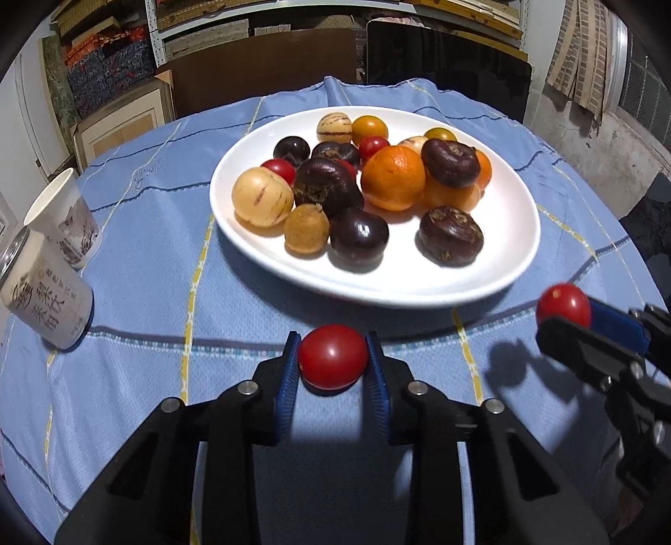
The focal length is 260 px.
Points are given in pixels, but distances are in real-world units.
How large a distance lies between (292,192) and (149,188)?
0.197 meters

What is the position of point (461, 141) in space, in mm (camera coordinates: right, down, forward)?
(137, -144, 221)

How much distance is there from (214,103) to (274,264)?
1.172 metres

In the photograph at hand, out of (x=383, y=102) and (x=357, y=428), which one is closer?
(x=357, y=428)

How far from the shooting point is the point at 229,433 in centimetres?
5.7

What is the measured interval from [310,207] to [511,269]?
0.118m

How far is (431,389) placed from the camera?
0.249ft

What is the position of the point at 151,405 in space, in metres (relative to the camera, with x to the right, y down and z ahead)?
(-0.102, 0.073, 0.106)

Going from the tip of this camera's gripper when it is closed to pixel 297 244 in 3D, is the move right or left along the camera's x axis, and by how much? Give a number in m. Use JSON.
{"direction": "left", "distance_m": 0.019}

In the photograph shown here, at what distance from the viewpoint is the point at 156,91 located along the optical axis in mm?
696

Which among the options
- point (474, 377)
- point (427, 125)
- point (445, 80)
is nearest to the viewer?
point (474, 377)

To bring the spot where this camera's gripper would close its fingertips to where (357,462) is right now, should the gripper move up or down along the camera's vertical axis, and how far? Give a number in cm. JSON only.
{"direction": "down", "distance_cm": 5.1}

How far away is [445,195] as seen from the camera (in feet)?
0.504

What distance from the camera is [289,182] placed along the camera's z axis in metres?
0.180

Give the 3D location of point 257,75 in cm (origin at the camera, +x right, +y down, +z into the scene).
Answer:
(-31.8, -86.0, 82.3)

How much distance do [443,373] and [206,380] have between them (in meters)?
0.125

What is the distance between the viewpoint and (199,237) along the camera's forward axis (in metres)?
0.178

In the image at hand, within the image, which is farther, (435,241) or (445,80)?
(445,80)

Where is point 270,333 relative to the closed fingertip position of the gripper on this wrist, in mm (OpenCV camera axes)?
(-33, -4, 3)

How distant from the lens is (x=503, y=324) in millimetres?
133

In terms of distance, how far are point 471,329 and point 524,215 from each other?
0.340 feet

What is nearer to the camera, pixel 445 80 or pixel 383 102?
pixel 383 102

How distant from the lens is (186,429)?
5.9 centimetres

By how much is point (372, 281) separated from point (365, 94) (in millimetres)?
402

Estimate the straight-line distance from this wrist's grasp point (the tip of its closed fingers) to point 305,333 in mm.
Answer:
15

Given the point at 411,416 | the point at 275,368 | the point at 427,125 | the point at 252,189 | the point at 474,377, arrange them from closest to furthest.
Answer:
the point at 411,416 < the point at 275,368 < the point at 474,377 < the point at 252,189 < the point at 427,125

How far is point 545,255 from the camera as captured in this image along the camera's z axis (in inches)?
6.42
